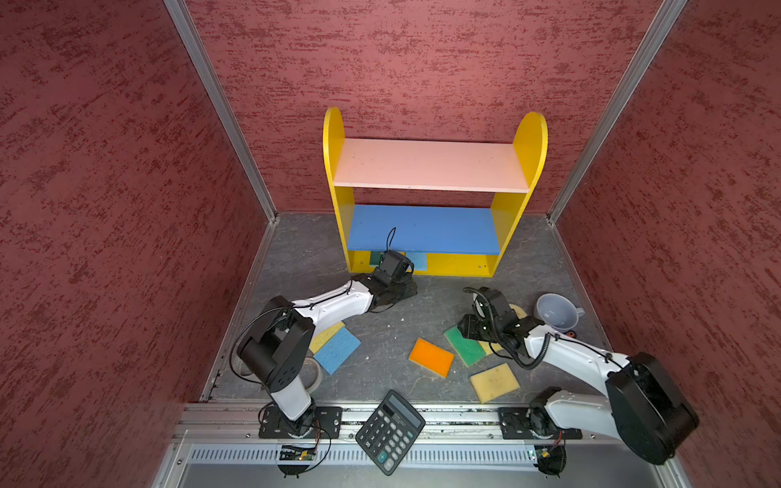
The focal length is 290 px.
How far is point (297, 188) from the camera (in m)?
1.18
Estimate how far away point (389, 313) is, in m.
0.95
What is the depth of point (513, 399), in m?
0.80
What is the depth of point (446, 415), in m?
0.77
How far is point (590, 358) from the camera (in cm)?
49.8
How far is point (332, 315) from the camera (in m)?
0.55
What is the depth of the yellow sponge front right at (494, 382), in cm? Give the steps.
Opposite edges: (475, 390), (513, 375)
Real size ~ 11.7 cm
Apparent size = sqrt((513 - 475)**2 + (390 - 375)**2) = 41 px
Distance = focal length * real size / apparent size = 290 * 11.7 / 41 = 82.8 cm
